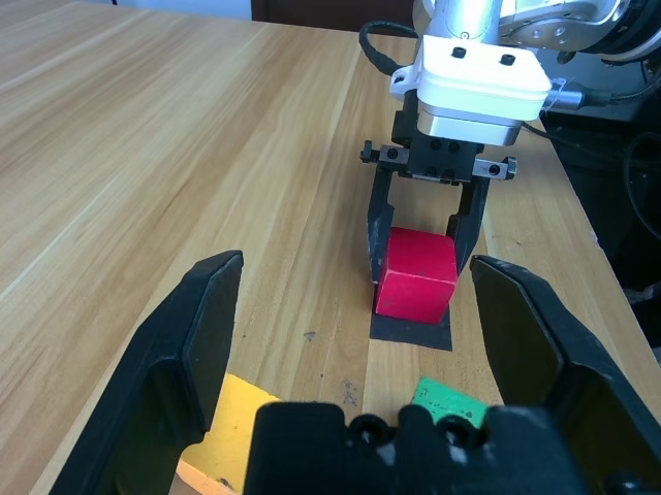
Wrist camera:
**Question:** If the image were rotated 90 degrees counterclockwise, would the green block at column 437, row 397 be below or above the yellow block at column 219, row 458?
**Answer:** above

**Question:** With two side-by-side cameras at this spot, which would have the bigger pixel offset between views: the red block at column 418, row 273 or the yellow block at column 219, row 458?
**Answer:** the yellow block

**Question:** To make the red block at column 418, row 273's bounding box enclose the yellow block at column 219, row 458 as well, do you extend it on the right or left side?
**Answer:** left

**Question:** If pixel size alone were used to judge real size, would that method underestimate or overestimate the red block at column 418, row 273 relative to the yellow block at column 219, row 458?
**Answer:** underestimate

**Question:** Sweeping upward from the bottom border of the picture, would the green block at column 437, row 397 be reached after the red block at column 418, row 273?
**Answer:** no

